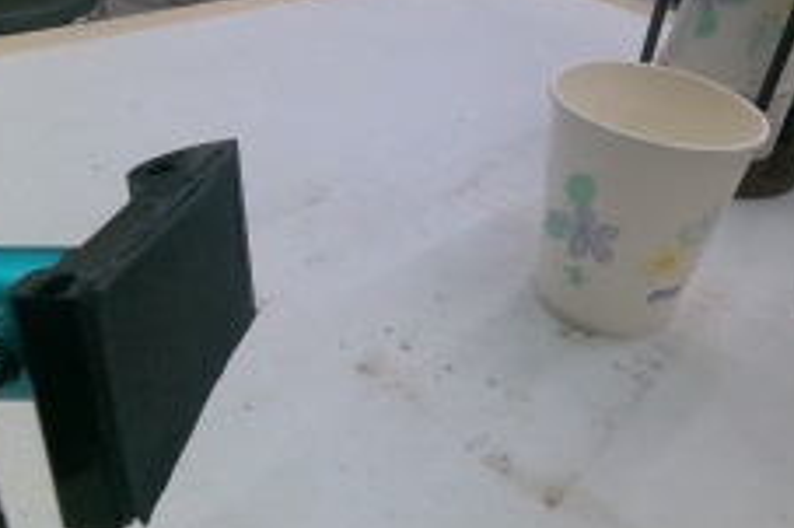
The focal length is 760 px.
Prompt: Length of the cup near (x=617, y=267) (longest side)?
Response: Taking its longest dimension, the cup near (x=617, y=267) measures about 9.8cm.

Prompt: how wide the cup near (x=617, y=267) is?
Response: To fit around the cup near (x=617, y=267), the fingers should spread 5.7cm.

Prompt: How far away does the cup near (x=617, y=267) sit from the point where this was shot?
Response: The cup near (x=617, y=267) sits 25.6cm from the camera.

